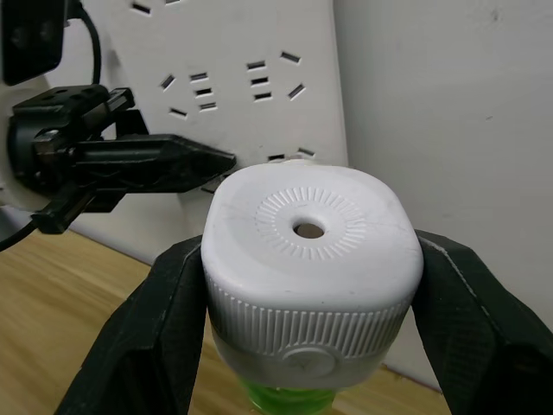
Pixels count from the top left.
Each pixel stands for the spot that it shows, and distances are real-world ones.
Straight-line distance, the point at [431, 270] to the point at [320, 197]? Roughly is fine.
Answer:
Just about 0.04m.
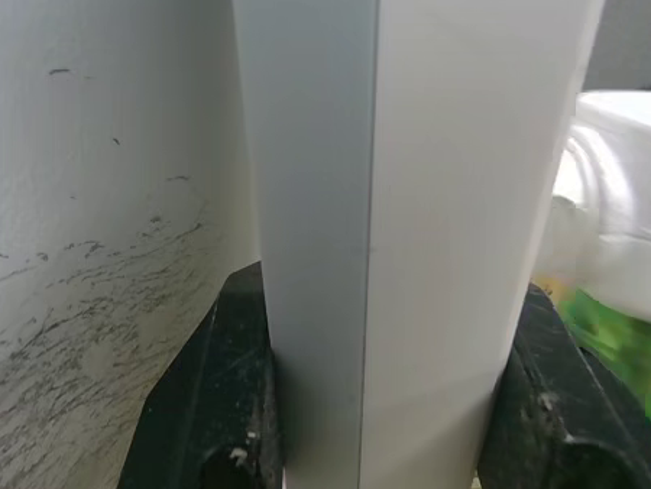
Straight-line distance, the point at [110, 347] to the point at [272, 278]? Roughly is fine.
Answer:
Just about 0.06m.
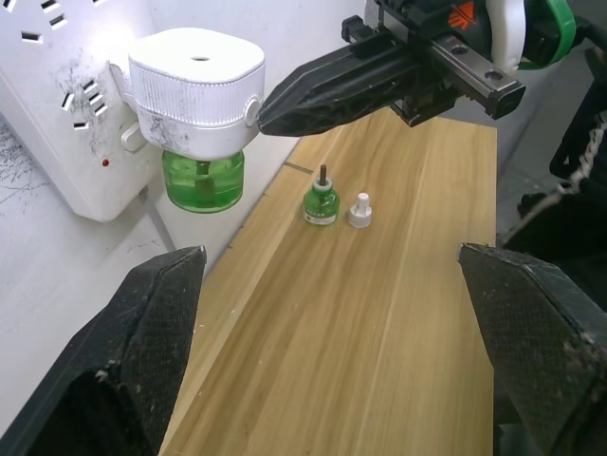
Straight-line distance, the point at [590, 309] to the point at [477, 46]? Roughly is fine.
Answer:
Just about 0.15m.
